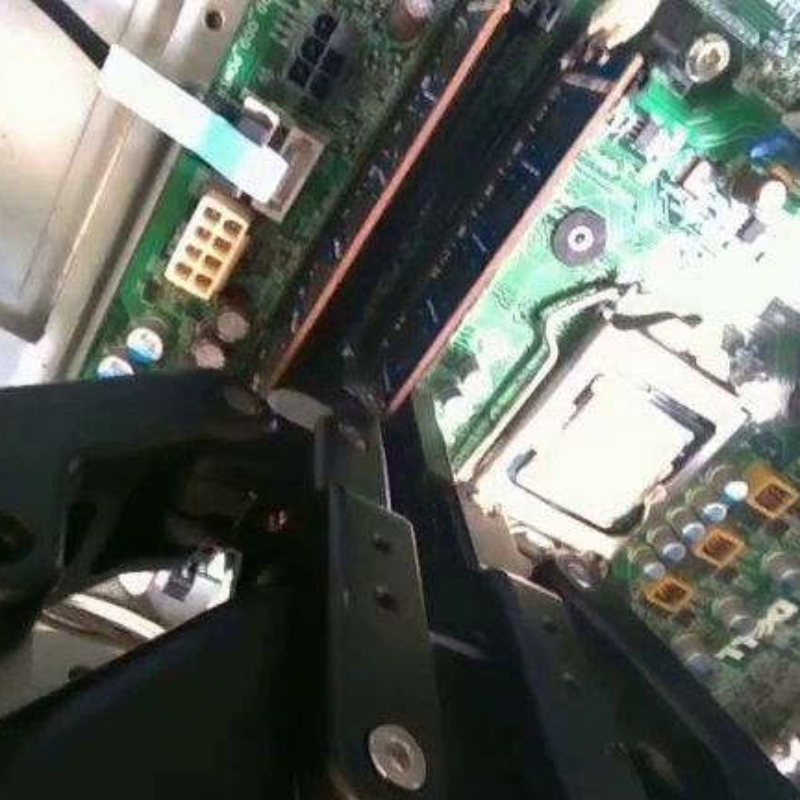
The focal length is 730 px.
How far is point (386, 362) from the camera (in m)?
0.151
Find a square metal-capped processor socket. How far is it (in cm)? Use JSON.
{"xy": [628, 417], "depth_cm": 17.4}
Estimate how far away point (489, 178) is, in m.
0.140
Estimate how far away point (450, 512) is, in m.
0.116
